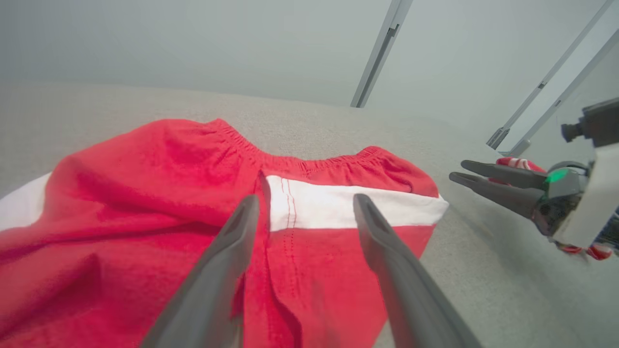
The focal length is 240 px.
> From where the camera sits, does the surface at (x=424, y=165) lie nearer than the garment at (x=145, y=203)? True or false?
false
